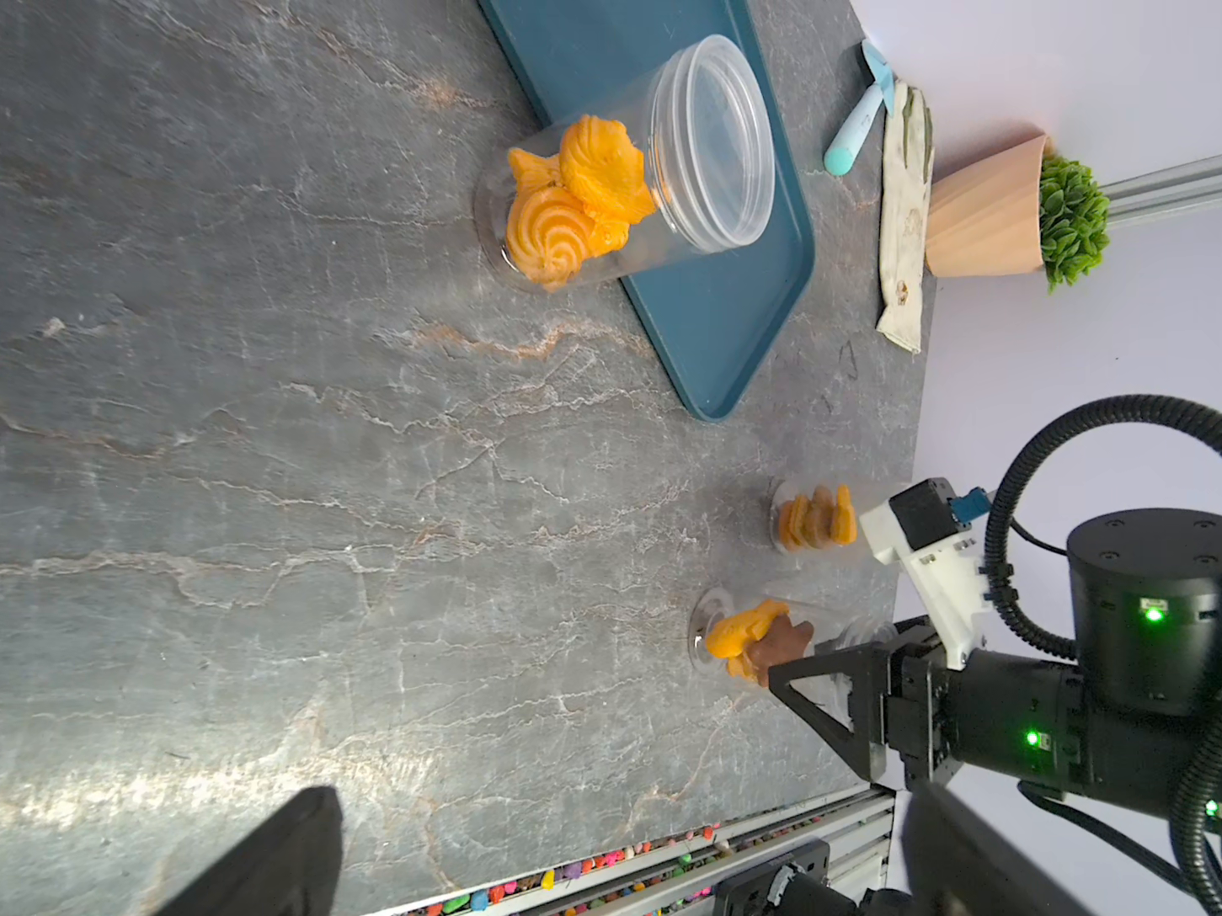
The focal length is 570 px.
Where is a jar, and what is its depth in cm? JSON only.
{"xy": [642, 183], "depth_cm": 21.5}
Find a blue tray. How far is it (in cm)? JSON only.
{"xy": [715, 303], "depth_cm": 39.5}
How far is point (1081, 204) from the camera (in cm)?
61.9
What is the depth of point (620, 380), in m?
0.34
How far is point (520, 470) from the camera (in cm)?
29.2
